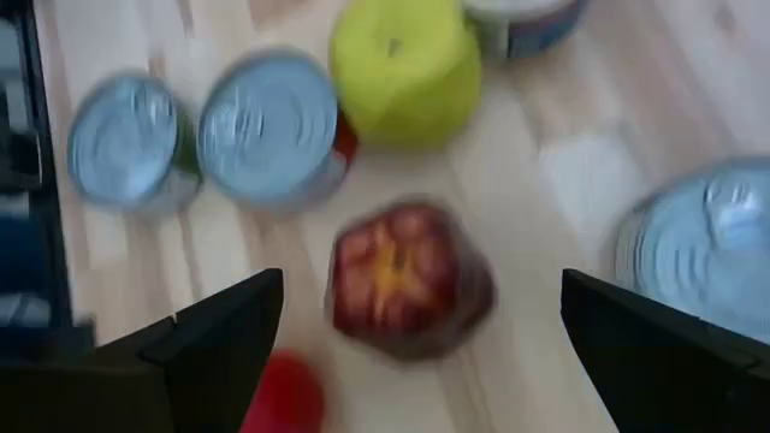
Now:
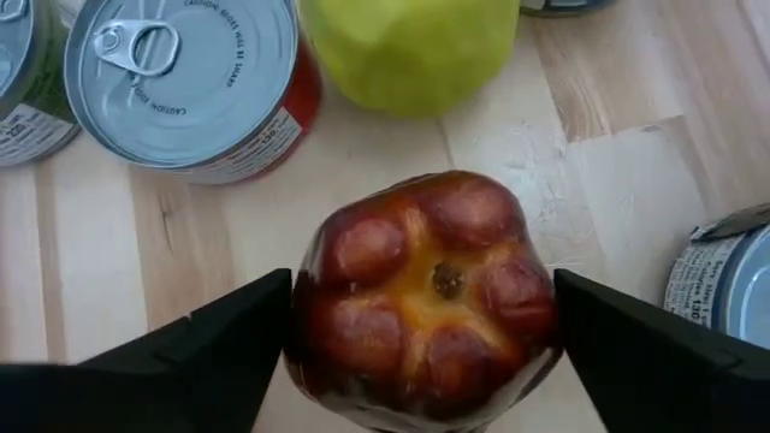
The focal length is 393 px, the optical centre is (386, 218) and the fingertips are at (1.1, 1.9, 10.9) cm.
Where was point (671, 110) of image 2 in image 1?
[612, 112]
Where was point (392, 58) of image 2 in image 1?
[395, 120]
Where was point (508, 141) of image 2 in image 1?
[493, 153]
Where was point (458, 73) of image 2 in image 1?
[440, 124]
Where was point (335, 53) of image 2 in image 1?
[361, 118]
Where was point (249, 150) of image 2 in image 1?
[314, 183]
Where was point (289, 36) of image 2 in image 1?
[331, 110]
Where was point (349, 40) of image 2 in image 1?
[368, 111]
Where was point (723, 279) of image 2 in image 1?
[640, 235]
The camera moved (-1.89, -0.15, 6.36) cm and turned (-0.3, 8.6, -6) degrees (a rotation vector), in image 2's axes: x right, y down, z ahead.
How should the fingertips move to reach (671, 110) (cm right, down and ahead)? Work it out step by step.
Same point in image 1: (612, 112)
Lens distortion: small
With the camera's turn undone = (612, 112) rotated by (0.3, -8.6, 6) degrees = (548, 137)
Shift in x = 548 - 671 = -123 px
Pixels from centre = 548 - 386 = 162 px
Depth = (focal length * move right - pixels from centre * move ahead) / shift = (393 * (-1.89) - 162 * 6.36) / (-123) = (-742.77 - 1030.32) / (-123) = -1773.09 / (-123) = 14.4 cm
Right of the camera ≈ 10.6 cm
Down from the camera ≈ -4.0 cm
Offset = (right, down, depth) - fingertips = (10.6, -4.0, 14.4) - (1.1, 1.9, 10.9) = (9.5, -5.9, 3.5) cm
Is that point where the fingertips would close? no
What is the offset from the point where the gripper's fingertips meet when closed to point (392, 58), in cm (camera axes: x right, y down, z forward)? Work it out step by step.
Same point in image 1: (395, 120)
Lens distortion: small
With the camera's turn undone = (395, 120) rotated by (0.3, -8.6, 6) degrees = (346, 116)
Shift in y = 116 - 58 = 58 px
Pixels from centre = 116 - 218 = -102 px
Depth = (focal length * move down - pixels from centre * move ahead) / shift = (393 * (-0.15) - (-102) * 6.36) / 58 = (-58.95 - (-648.72)) / 58 = 589.77 / 58 = 10.2 cm
Right of the camera = (x - centre x) * depth / focal length = (392 - 386) * 10.2 / 393 = 0.2 cm
Down from the camera = (y - centre y) * depth / focal length = (58 - 218) * 10.2 / 393 = -4.2 cm
Offset = (right, down, depth) - fingertips = (0.2, -4.2, 10.2) - (1.1, 1.9, 10.9) = (-0.9, -6.1, -0.7) cm
Is that point where the fingertips would close? no
